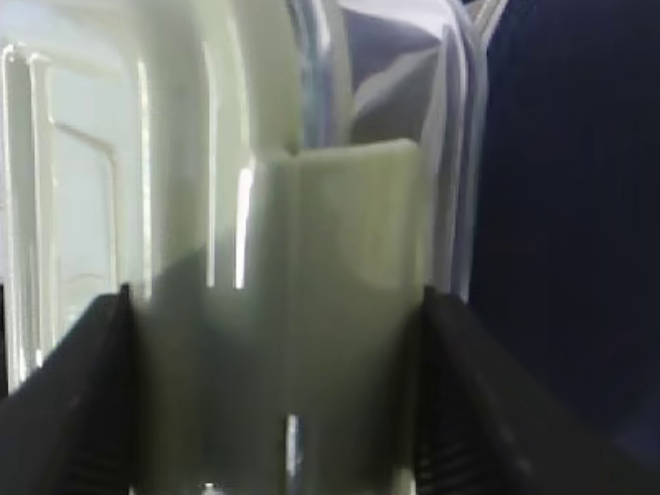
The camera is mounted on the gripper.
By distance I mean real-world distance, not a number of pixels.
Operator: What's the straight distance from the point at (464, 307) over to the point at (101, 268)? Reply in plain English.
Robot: Close to 5.6 cm.
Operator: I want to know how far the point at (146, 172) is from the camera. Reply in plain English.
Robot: Somewhere near 9.8 cm.
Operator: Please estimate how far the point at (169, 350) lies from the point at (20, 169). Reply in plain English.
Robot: Just about 6.2 cm.
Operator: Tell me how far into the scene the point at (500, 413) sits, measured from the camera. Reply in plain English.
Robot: The point at (500, 413) sits about 8.6 cm away.
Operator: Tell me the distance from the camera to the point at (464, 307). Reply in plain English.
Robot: I'd estimate 11.0 cm.
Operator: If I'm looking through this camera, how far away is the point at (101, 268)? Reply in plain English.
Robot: 12.6 cm from the camera.
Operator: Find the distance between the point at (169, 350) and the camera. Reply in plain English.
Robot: Around 10.2 cm.
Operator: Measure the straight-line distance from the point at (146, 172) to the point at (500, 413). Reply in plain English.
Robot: ~4.9 cm
